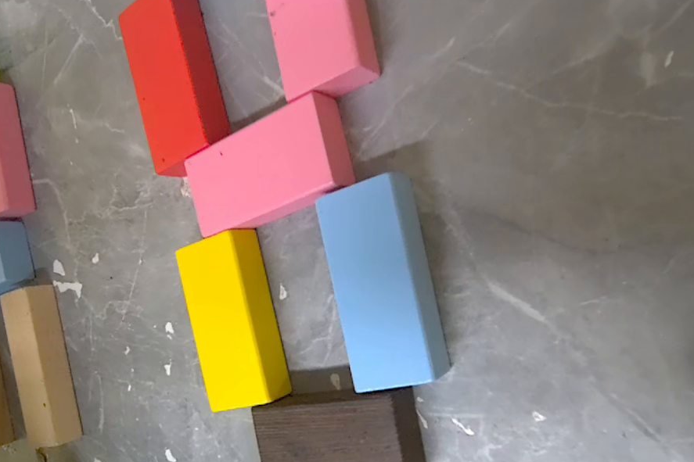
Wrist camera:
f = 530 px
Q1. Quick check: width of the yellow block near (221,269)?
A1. 0.032 m.

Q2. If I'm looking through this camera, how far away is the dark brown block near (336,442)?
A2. 0.176 m.

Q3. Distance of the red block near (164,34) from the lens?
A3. 0.193 m.

